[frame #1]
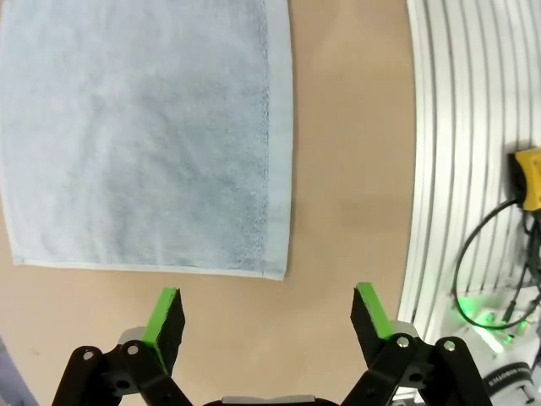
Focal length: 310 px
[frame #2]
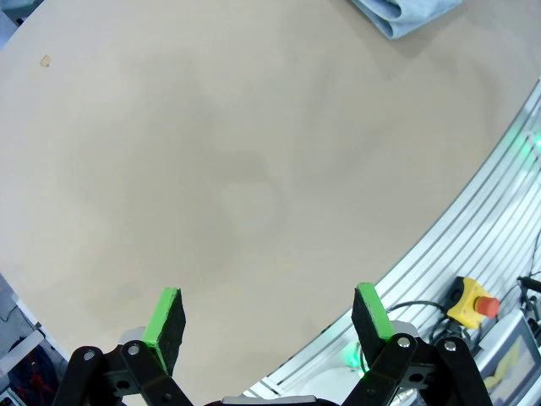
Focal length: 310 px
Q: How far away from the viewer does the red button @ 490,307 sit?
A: 42.0 centimeters.
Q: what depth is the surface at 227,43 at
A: 31.0 centimeters.
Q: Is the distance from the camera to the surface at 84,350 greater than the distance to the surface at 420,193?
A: No.
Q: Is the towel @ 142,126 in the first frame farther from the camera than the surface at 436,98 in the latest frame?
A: No.
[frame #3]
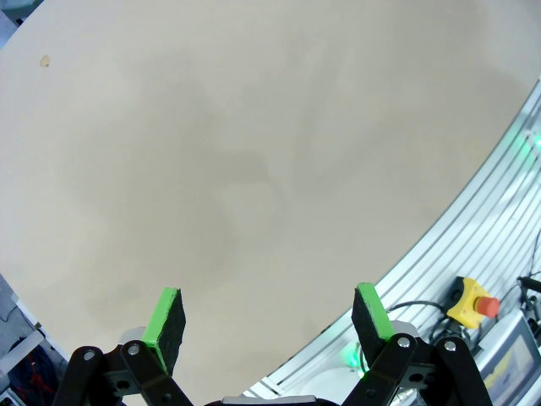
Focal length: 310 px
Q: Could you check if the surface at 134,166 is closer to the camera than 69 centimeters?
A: Yes.
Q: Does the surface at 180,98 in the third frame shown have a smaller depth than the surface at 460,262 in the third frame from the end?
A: Yes.
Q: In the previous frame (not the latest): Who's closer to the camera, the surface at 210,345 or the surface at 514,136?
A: The surface at 210,345.
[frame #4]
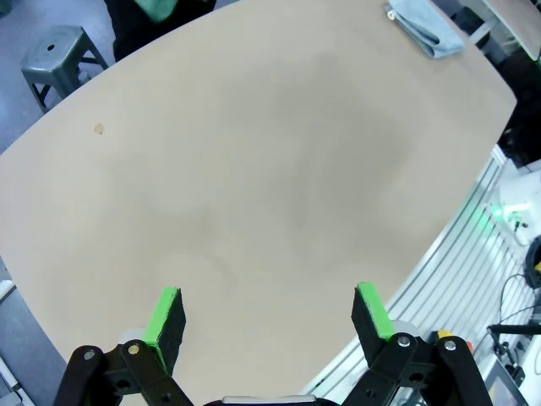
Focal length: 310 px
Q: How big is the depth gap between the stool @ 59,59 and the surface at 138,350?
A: 80.5 centimeters.
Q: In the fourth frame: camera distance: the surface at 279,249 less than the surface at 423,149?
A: Yes.
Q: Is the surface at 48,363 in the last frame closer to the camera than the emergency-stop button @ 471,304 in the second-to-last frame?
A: No.
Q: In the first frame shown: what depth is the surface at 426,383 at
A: 9.0 centimeters.
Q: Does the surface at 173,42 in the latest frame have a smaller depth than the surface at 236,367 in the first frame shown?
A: No.
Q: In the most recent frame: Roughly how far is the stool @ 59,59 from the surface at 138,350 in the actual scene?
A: 127.7 centimeters.
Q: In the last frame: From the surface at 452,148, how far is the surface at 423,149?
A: 8.5 centimeters.
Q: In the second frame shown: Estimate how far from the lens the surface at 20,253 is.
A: 30.7 centimeters.
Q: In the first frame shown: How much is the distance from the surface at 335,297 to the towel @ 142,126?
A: 22.4 centimeters.
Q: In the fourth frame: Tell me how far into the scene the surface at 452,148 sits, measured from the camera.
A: 54.1 centimeters.
